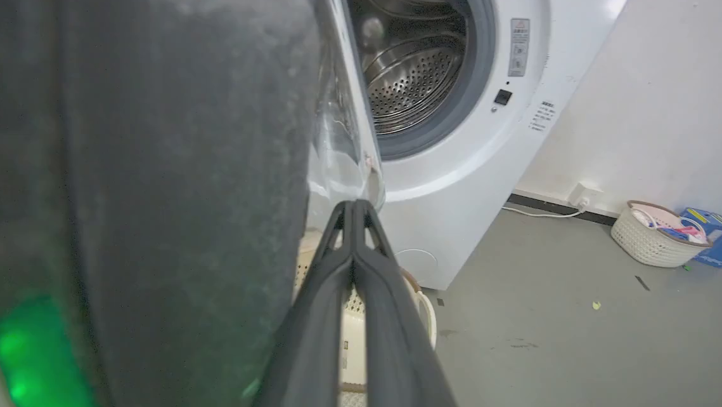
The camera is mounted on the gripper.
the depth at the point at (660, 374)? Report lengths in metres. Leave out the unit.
0.736

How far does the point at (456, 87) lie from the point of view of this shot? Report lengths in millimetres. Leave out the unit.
500

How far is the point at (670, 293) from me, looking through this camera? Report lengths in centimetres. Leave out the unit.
102.3

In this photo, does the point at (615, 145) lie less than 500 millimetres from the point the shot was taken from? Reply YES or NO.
NO

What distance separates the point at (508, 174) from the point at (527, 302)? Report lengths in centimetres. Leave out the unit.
46.5

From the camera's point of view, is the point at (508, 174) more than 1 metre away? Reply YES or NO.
NO

